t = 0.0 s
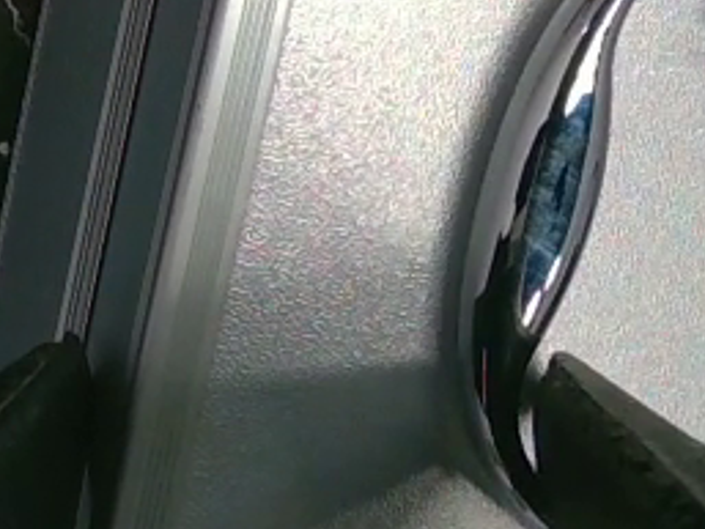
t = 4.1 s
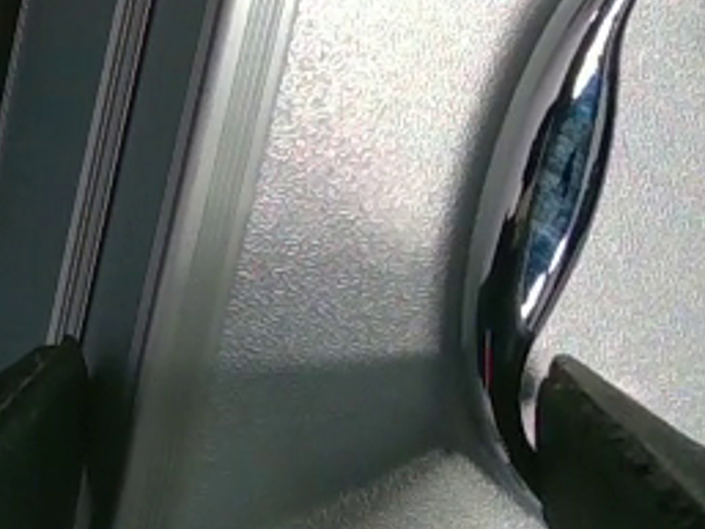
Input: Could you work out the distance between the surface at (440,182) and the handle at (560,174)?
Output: About 1.5cm.
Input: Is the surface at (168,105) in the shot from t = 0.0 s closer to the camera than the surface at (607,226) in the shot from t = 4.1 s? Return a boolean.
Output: True
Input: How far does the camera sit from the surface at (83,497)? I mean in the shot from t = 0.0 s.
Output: About 13.1cm.
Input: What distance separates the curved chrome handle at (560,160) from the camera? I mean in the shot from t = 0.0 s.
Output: About 13.6cm.
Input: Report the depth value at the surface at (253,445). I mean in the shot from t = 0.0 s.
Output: About 13.2cm.
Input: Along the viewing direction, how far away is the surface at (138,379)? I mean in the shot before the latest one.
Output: About 12.5cm.
